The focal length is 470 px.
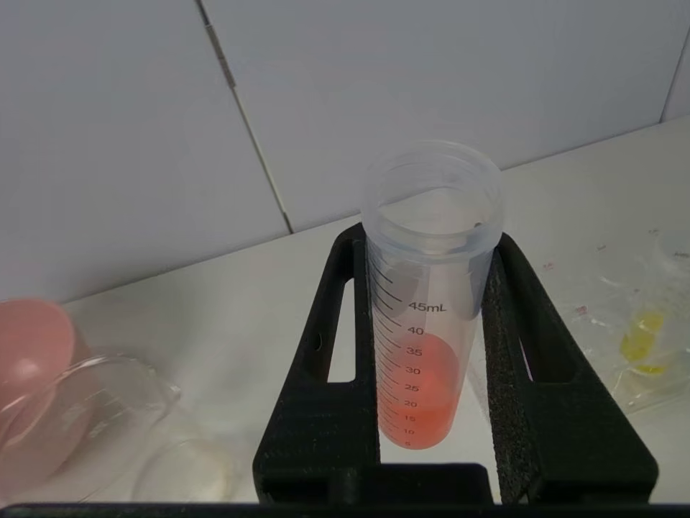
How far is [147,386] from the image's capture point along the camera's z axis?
0.379 m

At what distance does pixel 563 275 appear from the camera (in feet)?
1.186

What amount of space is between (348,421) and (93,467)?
0.347 meters

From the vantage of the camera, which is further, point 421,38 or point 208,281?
point 208,281

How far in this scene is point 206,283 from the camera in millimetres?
443

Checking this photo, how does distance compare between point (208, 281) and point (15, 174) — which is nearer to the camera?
point (15, 174)

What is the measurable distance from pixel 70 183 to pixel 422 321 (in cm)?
36.4

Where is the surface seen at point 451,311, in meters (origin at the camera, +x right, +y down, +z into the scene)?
(0.026, 0.013, 0.110)

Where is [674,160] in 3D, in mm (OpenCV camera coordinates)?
(320, -95, 421)

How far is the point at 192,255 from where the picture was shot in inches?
18.07

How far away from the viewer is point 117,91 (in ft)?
1.119

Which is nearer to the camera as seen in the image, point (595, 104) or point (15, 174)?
point (15, 174)

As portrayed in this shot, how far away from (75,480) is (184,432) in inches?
3.14

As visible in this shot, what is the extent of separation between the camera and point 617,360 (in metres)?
0.303

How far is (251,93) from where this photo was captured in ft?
1.188

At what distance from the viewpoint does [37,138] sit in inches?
13.82

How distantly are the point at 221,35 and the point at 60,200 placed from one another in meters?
0.188
